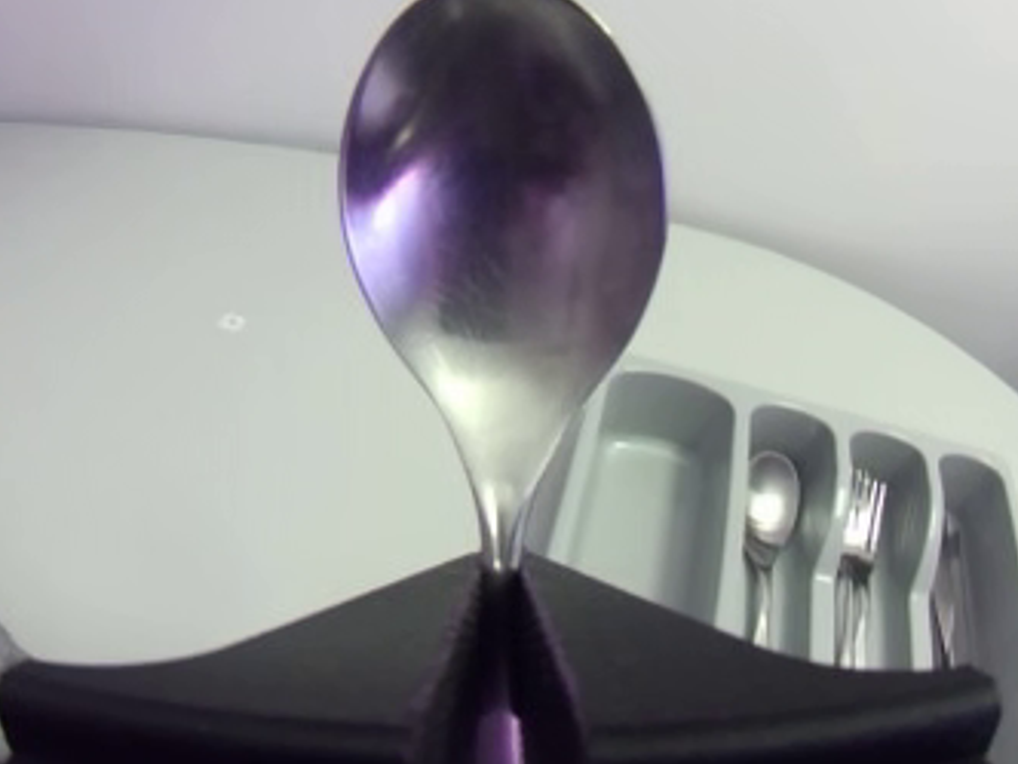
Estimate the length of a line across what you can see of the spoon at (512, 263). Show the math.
Physical size ≈ 3.8 cm
Endpoints: (380, 324), (662, 196)
Apparent size = √((662 − 380)² + (324 − 196)²) = 310 px
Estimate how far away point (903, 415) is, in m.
0.47
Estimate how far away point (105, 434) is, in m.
0.40
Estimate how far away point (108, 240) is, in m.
0.55
